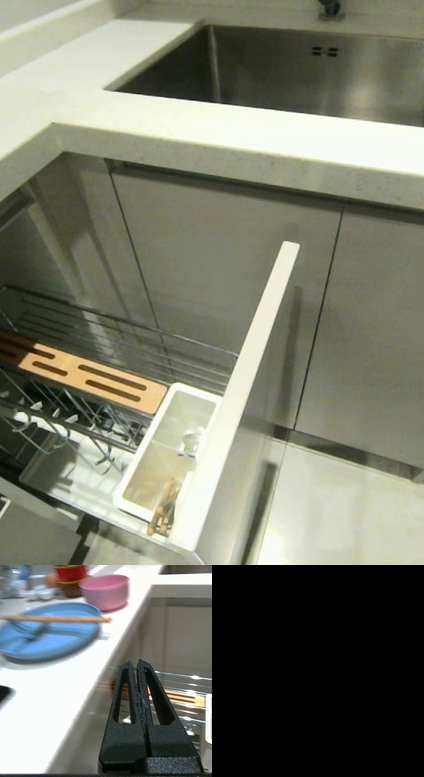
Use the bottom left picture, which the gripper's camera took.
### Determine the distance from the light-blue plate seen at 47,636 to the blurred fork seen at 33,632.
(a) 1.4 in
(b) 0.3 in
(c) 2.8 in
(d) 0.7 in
a

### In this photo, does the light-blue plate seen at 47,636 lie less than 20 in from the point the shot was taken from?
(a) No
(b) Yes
b

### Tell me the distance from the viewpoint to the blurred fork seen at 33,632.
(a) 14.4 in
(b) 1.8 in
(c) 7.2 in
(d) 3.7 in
a

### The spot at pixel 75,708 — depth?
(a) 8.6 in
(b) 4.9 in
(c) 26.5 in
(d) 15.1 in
a

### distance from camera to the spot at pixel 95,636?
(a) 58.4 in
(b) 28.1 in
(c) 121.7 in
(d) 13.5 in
d

